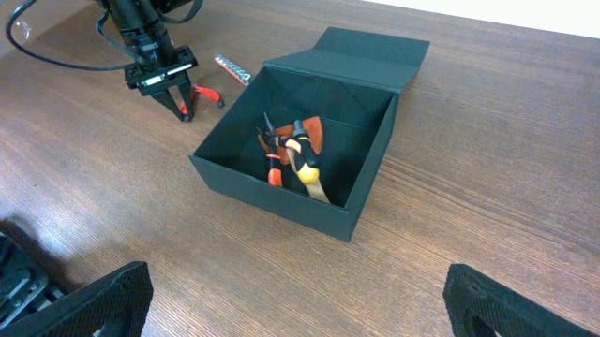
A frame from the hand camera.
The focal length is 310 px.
Guess how far the spot at pixel <398, 26> is from the lens. (Unit: centimeters) approximately 60.3 centimeters
The spot at pixel <547, 289> — depth (centimeters)? approximately 30.5 centimeters
How far away from the viewer does the spot at pixel <464, 31> sit (centimeters)? approximately 56.8 centimeters
